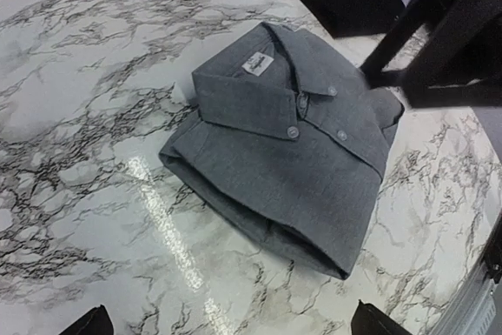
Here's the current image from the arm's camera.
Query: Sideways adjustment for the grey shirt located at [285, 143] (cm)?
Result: Right: 5.4 centimetres
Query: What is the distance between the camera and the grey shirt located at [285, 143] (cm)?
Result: 28.7 centimetres
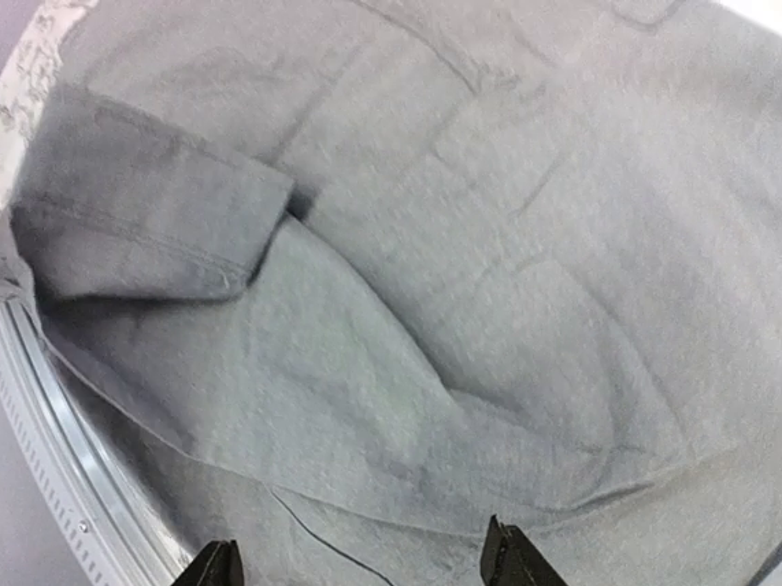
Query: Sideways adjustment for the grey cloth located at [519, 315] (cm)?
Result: Right: 6.7 centimetres
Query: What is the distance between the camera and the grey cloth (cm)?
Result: 17.5 centimetres
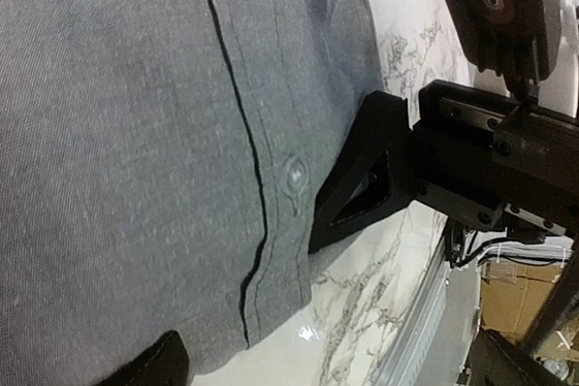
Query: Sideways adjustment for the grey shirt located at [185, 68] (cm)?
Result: Left: 4.1 centimetres
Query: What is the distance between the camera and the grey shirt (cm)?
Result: 9.1 centimetres
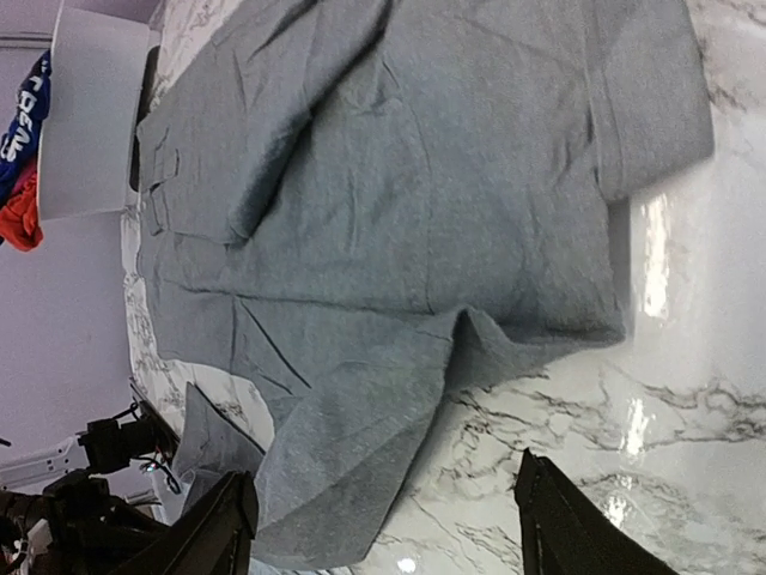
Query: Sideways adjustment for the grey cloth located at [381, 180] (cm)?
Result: Right: 0.4 centimetres
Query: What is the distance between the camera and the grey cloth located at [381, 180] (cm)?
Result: 20.1 centimetres
